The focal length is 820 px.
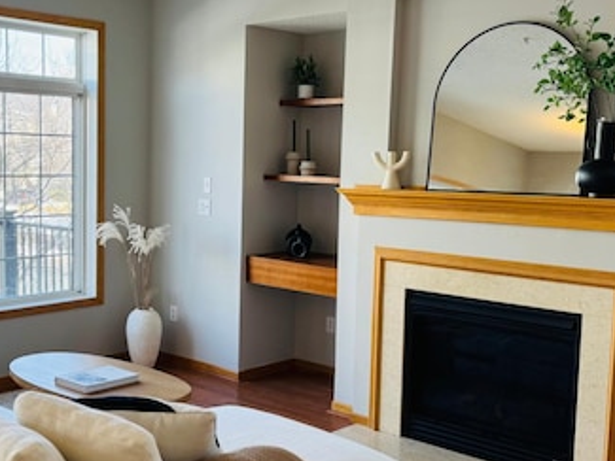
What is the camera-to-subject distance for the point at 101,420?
6.86 ft

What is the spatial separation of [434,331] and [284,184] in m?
1.73

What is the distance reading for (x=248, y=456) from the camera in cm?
228

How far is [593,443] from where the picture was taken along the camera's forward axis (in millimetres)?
3793

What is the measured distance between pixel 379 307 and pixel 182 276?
5.65ft

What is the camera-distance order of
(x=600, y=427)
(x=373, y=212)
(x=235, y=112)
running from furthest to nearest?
1. (x=235, y=112)
2. (x=373, y=212)
3. (x=600, y=427)

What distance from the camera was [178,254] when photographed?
5.65 metres

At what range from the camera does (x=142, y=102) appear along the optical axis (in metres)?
5.66

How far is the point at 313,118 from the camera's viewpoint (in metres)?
5.59

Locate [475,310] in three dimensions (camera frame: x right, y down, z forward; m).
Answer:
(0.81, 0.39, 4.13)

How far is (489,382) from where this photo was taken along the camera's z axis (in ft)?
13.6

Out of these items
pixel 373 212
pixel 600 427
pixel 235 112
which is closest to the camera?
pixel 600 427

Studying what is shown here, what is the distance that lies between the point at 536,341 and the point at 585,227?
0.59m

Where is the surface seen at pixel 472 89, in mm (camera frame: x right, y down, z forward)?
(801, -698, 4183)

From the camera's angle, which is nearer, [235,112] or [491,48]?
[491,48]

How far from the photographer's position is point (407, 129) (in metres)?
4.45

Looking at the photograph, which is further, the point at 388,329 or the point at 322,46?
the point at 322,46

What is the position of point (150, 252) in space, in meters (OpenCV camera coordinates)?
(-1.11, 0.15, 5.68)

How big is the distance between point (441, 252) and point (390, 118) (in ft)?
2.54

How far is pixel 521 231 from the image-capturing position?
3948mm

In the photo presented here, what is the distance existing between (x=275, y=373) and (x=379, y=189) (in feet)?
5.98

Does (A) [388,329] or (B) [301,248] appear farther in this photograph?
(B) [301,248]

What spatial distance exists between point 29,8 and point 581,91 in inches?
126
